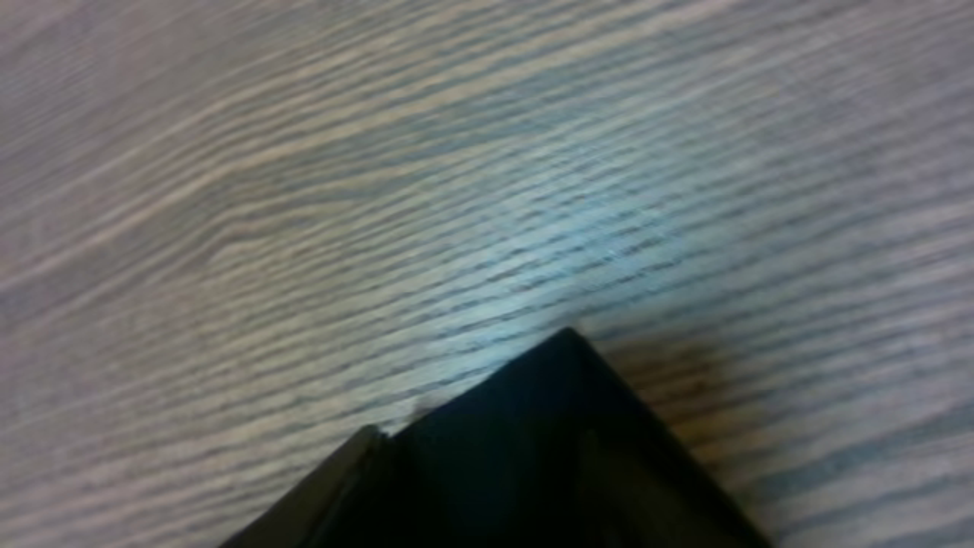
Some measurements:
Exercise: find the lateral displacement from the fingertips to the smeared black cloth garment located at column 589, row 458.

18 millimeters to the right

